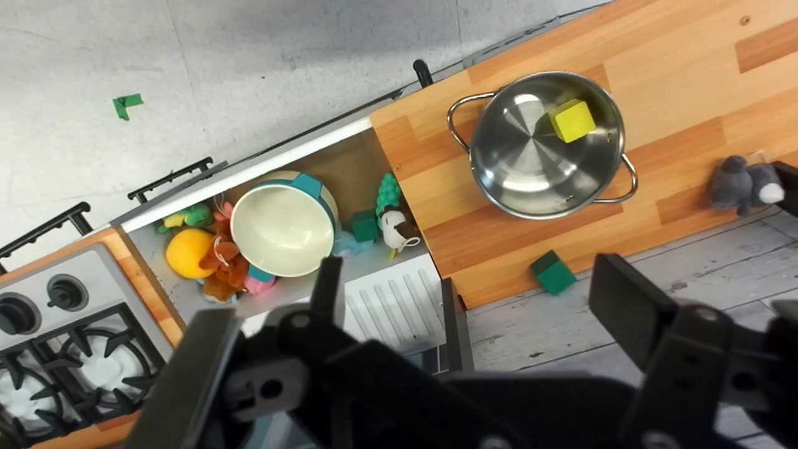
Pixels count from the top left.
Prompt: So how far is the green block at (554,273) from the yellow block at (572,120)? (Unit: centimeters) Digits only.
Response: 16.4

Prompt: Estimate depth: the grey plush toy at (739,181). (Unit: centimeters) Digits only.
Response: 43.9

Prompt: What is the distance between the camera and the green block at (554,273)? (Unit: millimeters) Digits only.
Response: 495

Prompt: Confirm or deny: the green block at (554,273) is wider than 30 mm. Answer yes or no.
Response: yes

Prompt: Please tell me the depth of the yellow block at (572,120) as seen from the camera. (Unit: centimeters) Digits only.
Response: 42.9

